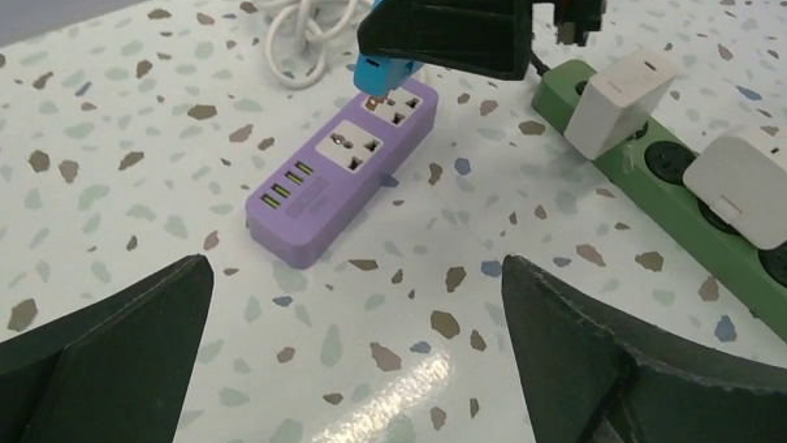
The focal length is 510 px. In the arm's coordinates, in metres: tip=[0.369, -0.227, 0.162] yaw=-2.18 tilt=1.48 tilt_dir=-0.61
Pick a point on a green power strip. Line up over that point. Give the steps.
Green power strip: at (661, 166)
Where the gripper would land: (349, 398)
Error right in the image ~ 0.204 m
Error up in the image ~ 0.142 m
Image right, in the arm's axes = (cos(yaw), sin(yaw)) = (cos(-2.18), sin(-2.18)) = (-0.572, -0.820)
Image up, in the arm's axes = (-sin(yaw), cos(yaw)) = (0.820, -0.572)
Move = error right * image right + error up * image up = 0.204 * (-0.572, -0.820) + 0.142 * (0.820, -0.572) = (0.000, -0.249) m
New position = tip + move = (0.369, -0.227) + (0.000, -0.249) = (0.369, -0.476) m
Distance to move = sqrt(0.000**2 + (-0.249)**2) = 0.249 m
Lined up to begin with (within 0.02 m)? 0.249 >= 0.02, so no
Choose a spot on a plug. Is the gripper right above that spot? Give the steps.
Plug: at (385, 72)
Where the gripper would land: (349, 398)
Error right in the image ~ 0.012 m
Error up in the image ~ 0.119 m
Image right, in the arm's axes = (cos(yaw), sin(yaw)) = (cos(-2.18), sin(-2.18)) = (-0.572, -0.820)
Image up, in the arm's axes = (-sin(yaw), cos(yaw)) = (0.820, -0.572)
Move = error right * image right + error up * image up = 0.012 * (-0.572, -0.820) + 0.119 * (0.820, -0.572) = (0.091, -0.078) m
New position = tip + move = (0.369, -0.227) + (0.091, -0.078) = (0.460, -0.305) m
Distance to move = sqrt(0.091**2 + (-0.078)**2) = 0.120 m
Lined up (within 0.02 m)? 0.120 >= 0.02, so no
